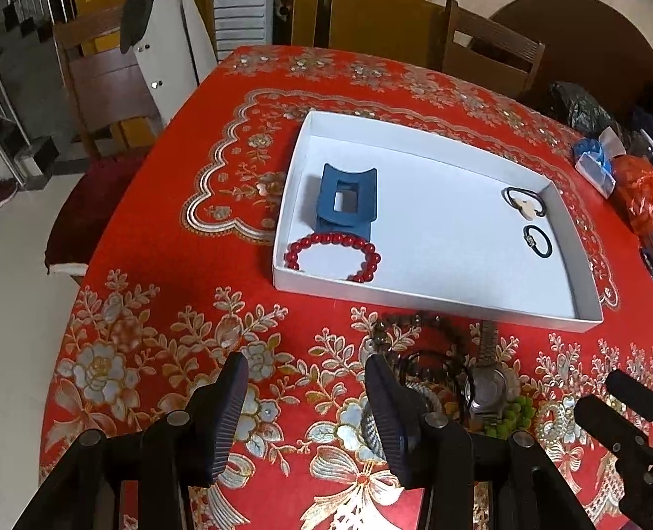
How far off is point column 366, row 81 from point column 119, row 380 in centimeters? Use a full sentence. Point column 119, row 380 and point column 366, row 81 sit about 52.3cm from each other.
depth of point column 338, row 515
Answer in centimeters. Use a full sentence. Relative to the camera, point column 338, row 515 sits at a depth of 14.9cm.
Point column 328, row 126: less than 80cm from camera? Answer yes or no. yes
depth of point column 345, row 504
Answer in centimeters. Use a full sentence. Point column 345, row 504 lies at roughly 15.4cm from the camera.
What's the camera depth reading for point column 119, row 380 in centimeters? Use a full sentence. From where the picture was taken, point column 119, row 380 is about 17.3cm away.
Need depth of point column 259, row 179 from the camera. Answer in centimeters. Use a full sentence. The distance from the camera to point column 259, row 179 is 28.7cm.
